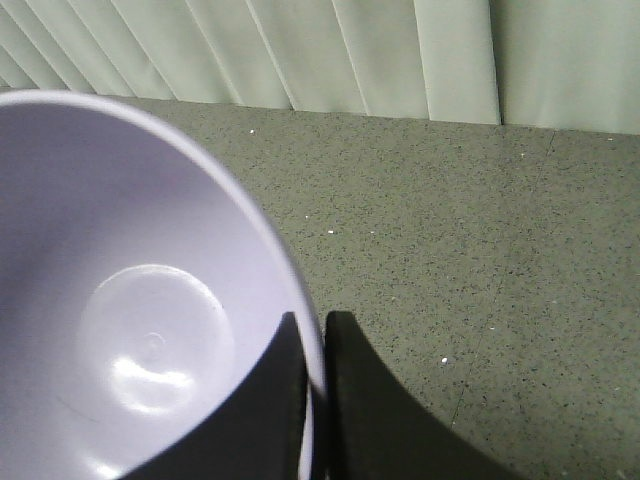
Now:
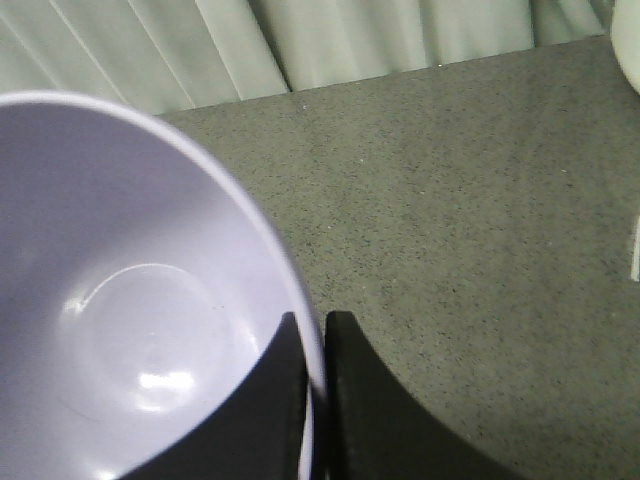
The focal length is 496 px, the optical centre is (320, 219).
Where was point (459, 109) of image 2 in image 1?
out of view
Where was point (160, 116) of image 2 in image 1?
[326, 117]
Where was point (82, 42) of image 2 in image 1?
[258, 18]
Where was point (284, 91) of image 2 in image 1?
[496, 123]
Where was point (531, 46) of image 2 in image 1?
out of view
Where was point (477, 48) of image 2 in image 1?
out of view
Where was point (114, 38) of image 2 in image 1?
[297, 19]
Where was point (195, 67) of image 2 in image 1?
[386, 71]
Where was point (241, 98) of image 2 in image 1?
[433, 118]
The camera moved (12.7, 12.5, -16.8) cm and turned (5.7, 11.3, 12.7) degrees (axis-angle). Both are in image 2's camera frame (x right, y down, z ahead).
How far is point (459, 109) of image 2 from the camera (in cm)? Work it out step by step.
Match in image 1: out of view, so can't triangulate
Depth ≈ 66.3 cm
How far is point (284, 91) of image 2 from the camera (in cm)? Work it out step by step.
Match in image 1: (496, 123)
Lens distortion: small
With the camera's turn undone = (496, 123) rotated by (-5.7, -11.3, -12.7) degrees = (372, 153)
Shift in x = 372 − 284 = 88 px
Pixels from centre = 372 − 320 = 52 px
Depth = (focal length × move right − pixels from centre × move ahead) ÷ shift = (496 × 12.7 − 52 × (-16.8)) ÷ 88 = (6299.2 − (-873.6)) ÷ 88 = 7172.8 ÷ 88 = 81.5 cm
